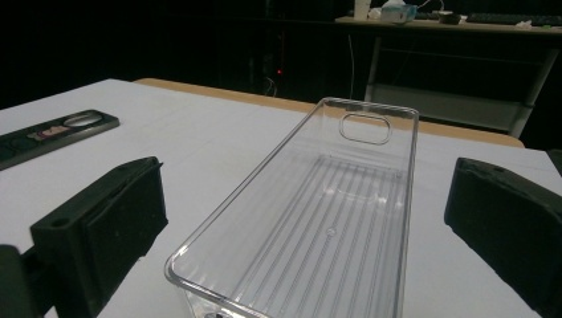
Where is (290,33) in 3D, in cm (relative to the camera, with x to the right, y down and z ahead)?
(7.4, -85.8, 197.4)

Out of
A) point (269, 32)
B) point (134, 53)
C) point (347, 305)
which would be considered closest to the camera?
point (347, 305)

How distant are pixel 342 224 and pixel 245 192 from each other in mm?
108

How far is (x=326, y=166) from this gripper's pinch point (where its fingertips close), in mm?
226

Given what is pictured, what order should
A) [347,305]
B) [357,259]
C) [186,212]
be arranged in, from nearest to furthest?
[347,305] → [357,259] → [186,212]

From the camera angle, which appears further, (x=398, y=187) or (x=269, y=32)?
(x=269, y=32)

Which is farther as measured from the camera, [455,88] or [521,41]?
[455,88]

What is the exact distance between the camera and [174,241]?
237mm

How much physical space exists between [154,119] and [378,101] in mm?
1539

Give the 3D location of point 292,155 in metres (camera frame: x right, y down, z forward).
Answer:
(0.011, -0.003, 0.254)

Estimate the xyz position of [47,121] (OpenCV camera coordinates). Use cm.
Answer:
(-36.5, -5.9, 44.8)

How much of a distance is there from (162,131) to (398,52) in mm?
1549

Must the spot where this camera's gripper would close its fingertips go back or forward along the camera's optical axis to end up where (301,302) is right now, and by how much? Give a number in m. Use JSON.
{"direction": "forward", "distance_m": 0.079}

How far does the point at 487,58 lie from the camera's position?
142.8 centimetres

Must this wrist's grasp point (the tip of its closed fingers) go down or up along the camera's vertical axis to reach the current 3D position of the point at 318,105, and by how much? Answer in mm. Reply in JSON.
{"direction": "up", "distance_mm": 63}

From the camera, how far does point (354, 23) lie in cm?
110.5

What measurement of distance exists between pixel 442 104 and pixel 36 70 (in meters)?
1.90

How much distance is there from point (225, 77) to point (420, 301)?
1.64m

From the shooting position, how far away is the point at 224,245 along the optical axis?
178mm

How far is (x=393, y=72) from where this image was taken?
1.66 meters

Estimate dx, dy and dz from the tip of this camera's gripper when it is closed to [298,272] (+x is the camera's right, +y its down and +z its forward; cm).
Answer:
(0.5, 7.7, 10.0)

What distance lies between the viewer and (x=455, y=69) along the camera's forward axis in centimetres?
151.8

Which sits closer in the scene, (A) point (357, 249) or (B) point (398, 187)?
(A) point (357, 249)

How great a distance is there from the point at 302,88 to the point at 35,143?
1.76 meters

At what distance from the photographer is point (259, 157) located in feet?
1.17

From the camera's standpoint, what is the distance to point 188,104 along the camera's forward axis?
518 millimetres

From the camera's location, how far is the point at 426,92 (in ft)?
5.28
